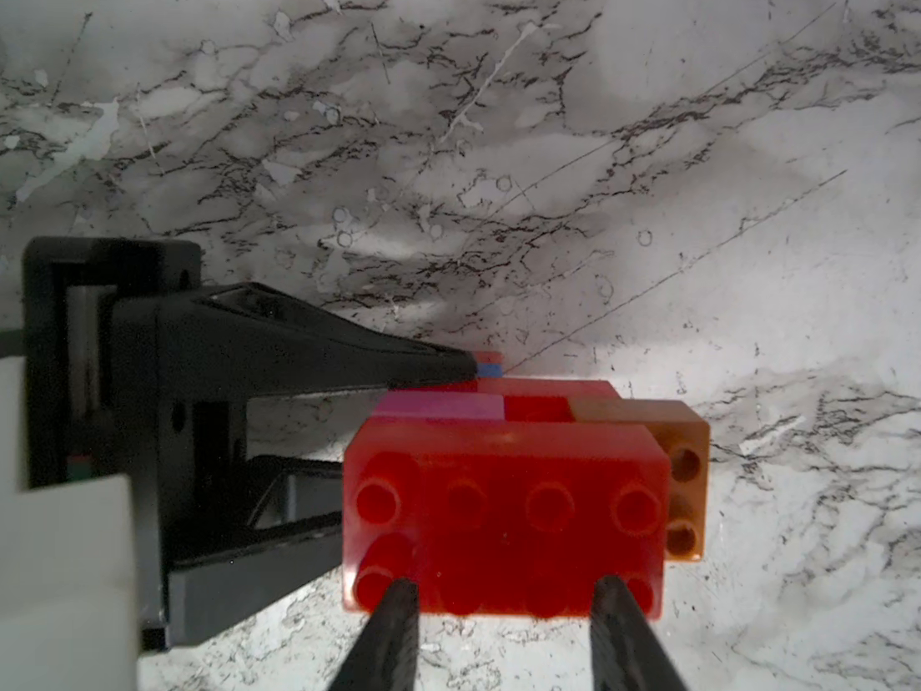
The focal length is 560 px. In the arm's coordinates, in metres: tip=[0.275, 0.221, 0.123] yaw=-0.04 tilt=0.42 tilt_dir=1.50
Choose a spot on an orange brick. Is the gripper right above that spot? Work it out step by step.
Orange brick: at (685, 487)
Where the gripper would land: (510, 573)
Error right in the image ≈ 0.041 m
Error up in the image ≈ 0.010 m
Image right, in the arm's axes = (cos(yaw), sin(yaw)) = (cos(-0.04), sin(-0.04)) = (0.999, -0.040)
Image up, in the arm's axes = (-sin(yaw), cos(yaw)) = (0.040, 0.999)
Move = error right · image right + error up · image up = 0.041 · (0.999, -0.040) + 0.010 · (0.040, 0.999) = (0.041, 0.008) m
Target = tip + move = (0.275, 0.221) + (0.041, 0.008) = (0.316, 0.229) m
Length of the move = √(0.041² + 0.008²) = 0.042 m
Lined up (within 0.02 m)? 0.042 ≥ 0.02, so no
